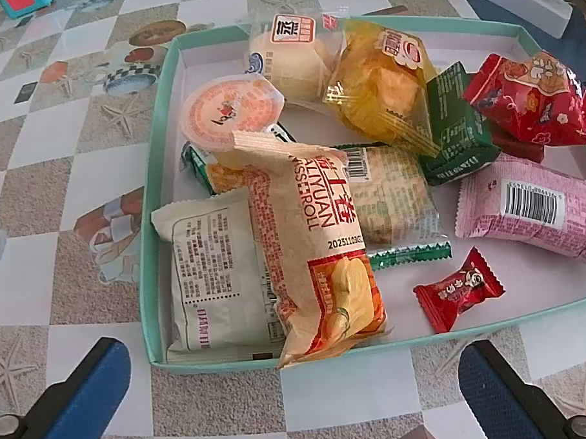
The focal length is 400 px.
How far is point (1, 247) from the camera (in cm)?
21.7
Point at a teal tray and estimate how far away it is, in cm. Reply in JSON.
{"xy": [155, 132], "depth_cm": 21.9}
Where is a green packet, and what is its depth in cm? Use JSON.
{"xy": [404, 200], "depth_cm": 19.6}
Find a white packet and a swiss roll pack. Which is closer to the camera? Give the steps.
White packet: at (213, 274), depth ≈ 17.7 cm
Swiss roll pack: at (310, 248), depth ≈ 14.8 cm
Compare the depths: 14.8 < 17.7
Closer to the camera: swiss roll pack
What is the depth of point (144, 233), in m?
0.186
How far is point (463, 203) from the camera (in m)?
0.199
